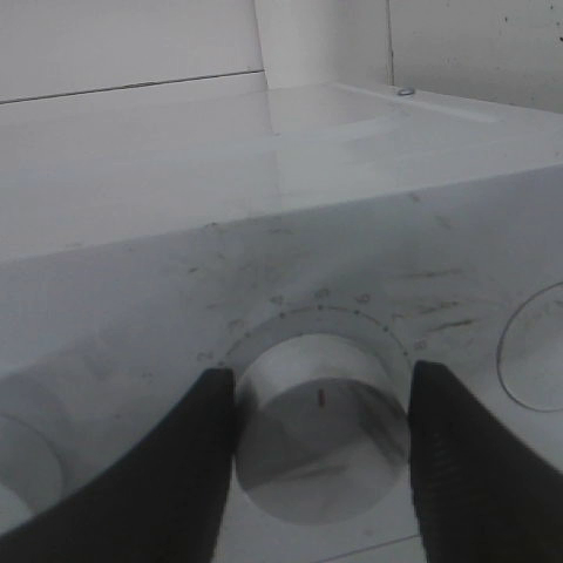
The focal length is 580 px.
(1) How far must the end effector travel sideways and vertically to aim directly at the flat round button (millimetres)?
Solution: Right by 60 millimetres, up by 1 millimetre
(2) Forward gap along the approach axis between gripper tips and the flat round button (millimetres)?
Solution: Approx. 24 millimetres
